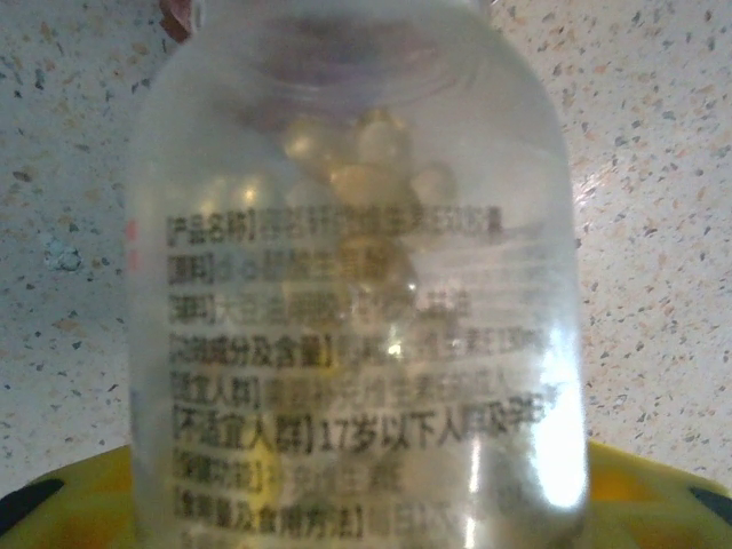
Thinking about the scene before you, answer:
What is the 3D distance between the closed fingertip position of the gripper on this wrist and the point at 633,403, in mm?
110

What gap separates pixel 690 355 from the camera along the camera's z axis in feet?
0.493

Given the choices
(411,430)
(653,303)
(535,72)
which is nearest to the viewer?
(411,430)

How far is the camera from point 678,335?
0.147 meters

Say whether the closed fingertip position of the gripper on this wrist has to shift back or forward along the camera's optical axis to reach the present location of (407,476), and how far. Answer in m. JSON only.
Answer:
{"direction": "back", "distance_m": 0.043}

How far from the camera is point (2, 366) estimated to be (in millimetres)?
115

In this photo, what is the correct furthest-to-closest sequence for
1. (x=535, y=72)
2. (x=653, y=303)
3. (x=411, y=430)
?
1. (x=653, y=303)
2. (x=535, y=72)
3. (x=411, y=430)

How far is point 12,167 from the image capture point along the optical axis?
10.1 cm

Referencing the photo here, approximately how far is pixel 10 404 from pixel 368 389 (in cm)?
12.0

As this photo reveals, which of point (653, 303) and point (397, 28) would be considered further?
point (653, 303)

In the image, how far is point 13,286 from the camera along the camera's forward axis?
0.109 m

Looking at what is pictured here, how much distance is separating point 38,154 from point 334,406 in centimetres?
9.7

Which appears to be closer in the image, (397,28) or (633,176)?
(397,28)

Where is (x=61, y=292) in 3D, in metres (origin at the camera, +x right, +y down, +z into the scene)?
(-0.077, 0.005, 0.112)

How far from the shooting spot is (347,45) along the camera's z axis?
0.198 ft

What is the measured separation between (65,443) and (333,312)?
119 millimetres

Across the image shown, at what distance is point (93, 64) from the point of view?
9.7cm

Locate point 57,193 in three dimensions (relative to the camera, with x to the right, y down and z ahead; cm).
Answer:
(-7.3, -1.9, 10.4)

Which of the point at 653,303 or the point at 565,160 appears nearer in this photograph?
the point at 565,160

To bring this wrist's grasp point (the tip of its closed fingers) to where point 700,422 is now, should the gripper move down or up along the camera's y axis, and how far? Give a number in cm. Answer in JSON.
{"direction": "down", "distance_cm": 2.0}

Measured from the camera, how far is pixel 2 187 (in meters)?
0.102

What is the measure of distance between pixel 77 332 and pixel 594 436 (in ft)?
0.547

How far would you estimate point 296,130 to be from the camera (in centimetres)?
5.7

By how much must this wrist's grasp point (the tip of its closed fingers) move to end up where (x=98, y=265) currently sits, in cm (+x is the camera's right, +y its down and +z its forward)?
(-6.8, -3.6, 1.8)

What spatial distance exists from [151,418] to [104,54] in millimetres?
83

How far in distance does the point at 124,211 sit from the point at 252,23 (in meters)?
0.066

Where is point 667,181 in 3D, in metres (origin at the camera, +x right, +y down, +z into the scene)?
(0.088, -0.027, 0.128)
